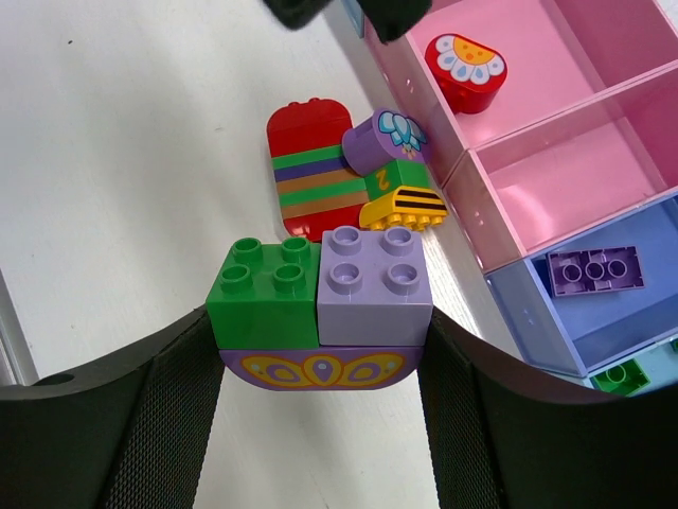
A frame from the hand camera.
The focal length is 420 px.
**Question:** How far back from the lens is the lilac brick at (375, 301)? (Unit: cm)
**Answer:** 11.4 cm

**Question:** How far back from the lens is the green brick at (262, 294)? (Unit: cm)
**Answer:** 11.9 cm

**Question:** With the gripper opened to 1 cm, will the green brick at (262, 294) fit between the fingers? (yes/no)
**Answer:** No

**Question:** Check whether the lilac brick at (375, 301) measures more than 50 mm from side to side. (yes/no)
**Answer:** No

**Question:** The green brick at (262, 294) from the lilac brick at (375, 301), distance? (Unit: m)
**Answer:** 0.033 m

